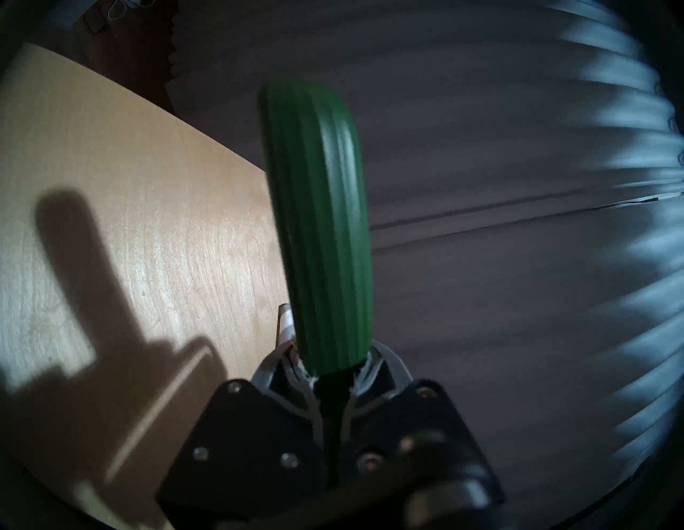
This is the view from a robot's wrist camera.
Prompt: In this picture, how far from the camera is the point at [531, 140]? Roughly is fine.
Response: 87 cm.

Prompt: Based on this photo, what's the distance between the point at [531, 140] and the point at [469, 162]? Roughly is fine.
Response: 26 cm.

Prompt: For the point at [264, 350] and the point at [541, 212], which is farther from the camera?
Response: The point at [541, 212].

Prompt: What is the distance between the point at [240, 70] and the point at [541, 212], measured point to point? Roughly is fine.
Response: 134 cm.

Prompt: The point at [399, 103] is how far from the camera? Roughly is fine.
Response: 93 cm.

